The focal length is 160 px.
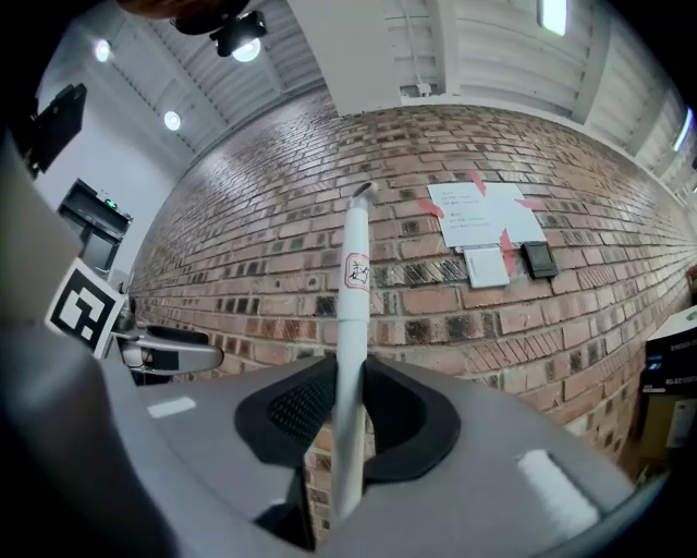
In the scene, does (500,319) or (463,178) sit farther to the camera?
(463,178)

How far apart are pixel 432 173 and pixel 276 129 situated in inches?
59.05

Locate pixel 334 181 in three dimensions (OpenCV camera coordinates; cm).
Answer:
(-6.1, -32.8, 52.8)

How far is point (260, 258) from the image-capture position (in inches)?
19.35

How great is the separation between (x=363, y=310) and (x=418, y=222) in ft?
1.15

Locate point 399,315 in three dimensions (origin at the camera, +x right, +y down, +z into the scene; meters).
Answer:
(0.094, 0.080, 0.320)

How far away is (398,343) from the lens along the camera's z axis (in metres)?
0.30

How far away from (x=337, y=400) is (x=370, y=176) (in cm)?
57.5

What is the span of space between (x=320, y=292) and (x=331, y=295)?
1.18 inches

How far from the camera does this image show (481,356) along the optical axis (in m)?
0.25

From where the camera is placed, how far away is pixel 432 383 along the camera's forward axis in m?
0.07

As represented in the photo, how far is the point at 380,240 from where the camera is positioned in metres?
0.40

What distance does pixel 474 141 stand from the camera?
44.7cm

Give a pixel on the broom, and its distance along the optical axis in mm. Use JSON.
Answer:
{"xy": [351, 316], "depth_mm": 109}

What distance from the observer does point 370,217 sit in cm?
42.6

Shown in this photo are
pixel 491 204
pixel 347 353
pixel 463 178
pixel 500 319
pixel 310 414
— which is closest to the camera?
pixel 310 414

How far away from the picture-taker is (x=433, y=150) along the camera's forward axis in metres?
0.47

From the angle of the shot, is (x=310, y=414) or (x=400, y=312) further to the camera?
(x=400, y=312)
